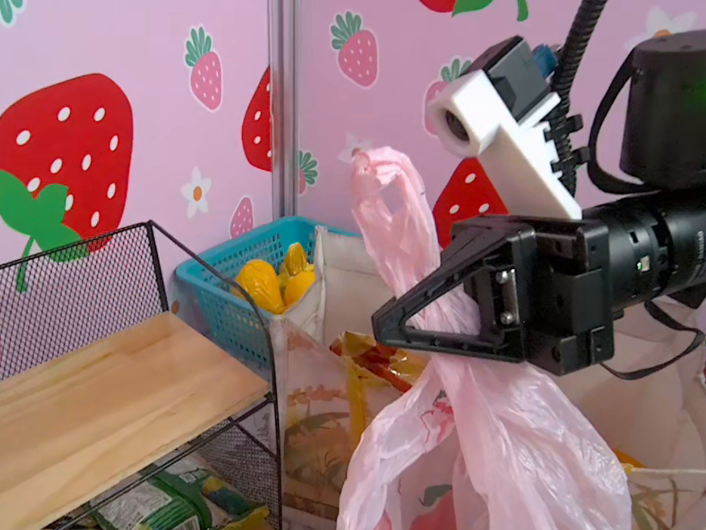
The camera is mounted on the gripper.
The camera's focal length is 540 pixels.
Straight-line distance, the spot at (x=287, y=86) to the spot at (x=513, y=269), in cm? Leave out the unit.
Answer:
65.8
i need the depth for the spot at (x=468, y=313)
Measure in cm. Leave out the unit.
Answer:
30.3
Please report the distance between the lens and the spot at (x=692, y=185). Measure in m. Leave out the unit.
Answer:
0.303
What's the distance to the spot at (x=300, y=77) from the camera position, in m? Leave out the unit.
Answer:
0.864
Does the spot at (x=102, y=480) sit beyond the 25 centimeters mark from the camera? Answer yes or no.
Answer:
Yes
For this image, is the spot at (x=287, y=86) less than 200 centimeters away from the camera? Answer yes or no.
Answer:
Yes
